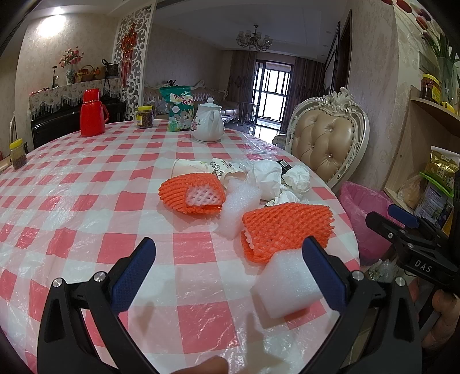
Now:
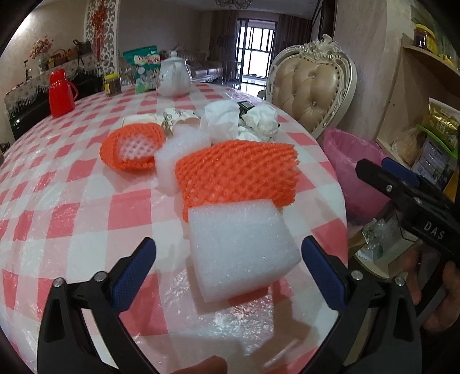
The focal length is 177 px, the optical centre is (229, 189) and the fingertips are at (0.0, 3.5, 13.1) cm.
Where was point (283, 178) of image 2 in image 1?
[322, 231]
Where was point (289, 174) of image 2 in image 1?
[327, 228]
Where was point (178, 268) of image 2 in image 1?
[244, 296]
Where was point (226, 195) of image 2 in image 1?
[286, 243]
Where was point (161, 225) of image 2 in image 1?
[225, 263]
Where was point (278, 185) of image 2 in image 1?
[319, 236]
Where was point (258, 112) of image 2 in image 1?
[296, 174]
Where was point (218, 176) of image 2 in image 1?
[282, 229]
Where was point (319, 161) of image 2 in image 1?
[338, 214]
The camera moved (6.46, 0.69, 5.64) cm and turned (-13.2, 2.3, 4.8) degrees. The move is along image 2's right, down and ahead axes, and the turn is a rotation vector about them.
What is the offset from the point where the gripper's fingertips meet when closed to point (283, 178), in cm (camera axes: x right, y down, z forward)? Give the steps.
Same point in image 1: (322, 231)
Lens distortion: too large to triangulate
Estimated depth ≈ 15.1 cm
Right of the camera = (x - centre x) · depth / focal length = (283 - 229) · 15.1 / 177 = 4.6 cm
Down from the camera = (y - centre y) · depth / focal length = (178 - 189) · 15.1 / 177 = -0.9 cm
From the fingertips = (right, down, depth) - fingertips = (4.6, -0.9, 15.1) - (0.0, 3.5, 13.1) = (4.6, -4.4, 2.0) cm
Between the fingers? no
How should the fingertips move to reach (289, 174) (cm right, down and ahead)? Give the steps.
Same point in image 1: (327, 228)
Lens distortion: too large to triangulate
Estimated depth ≈ 15.1 cm
Right of the camera ≈ 5.4 cm
Down from the camera ≈ -1.3 cm
From the fingertips = (right, down, depth) - fingertips = (5.4, -1.3, 15.1) - (0.0, 3.5, 13.1) = (5.4, -4.8, 2.0) cm
Between the fingers? no
